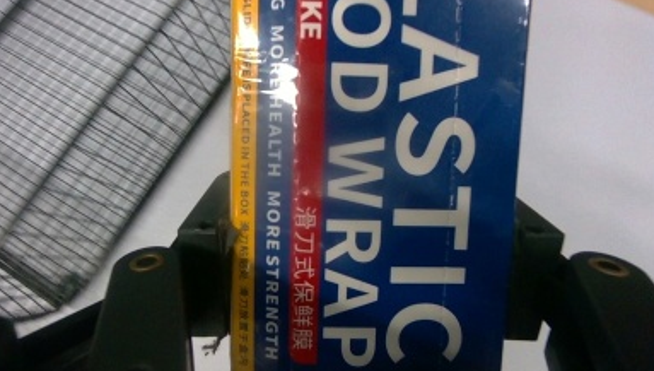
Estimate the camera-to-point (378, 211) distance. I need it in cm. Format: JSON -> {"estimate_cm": 6.3}
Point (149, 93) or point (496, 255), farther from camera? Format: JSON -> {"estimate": "point (149, 93)"}
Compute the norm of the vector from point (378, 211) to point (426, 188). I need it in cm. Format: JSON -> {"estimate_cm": 0.9}
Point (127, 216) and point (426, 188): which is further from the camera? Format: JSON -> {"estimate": "point (127, 216)"}
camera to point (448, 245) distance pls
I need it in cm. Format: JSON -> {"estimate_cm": 6.4}
